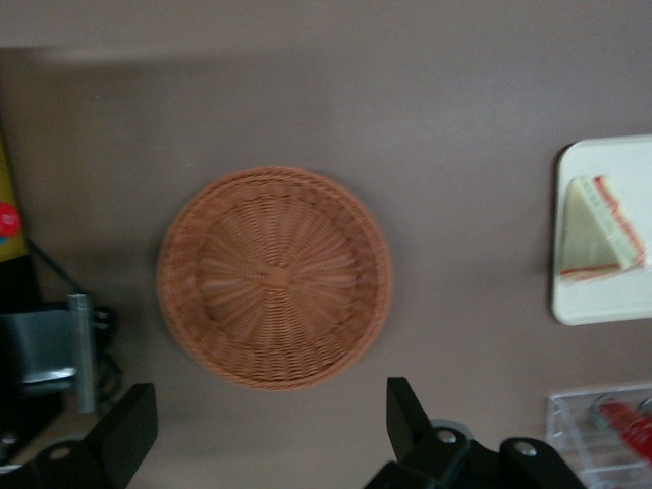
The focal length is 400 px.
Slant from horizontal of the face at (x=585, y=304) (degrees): 1 deg
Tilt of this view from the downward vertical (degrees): 11 deg
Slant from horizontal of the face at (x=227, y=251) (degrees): 1 deg
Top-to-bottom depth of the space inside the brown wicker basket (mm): 45 millimeters
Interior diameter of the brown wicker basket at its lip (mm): 274 millimeters
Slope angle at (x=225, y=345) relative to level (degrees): 53 deg
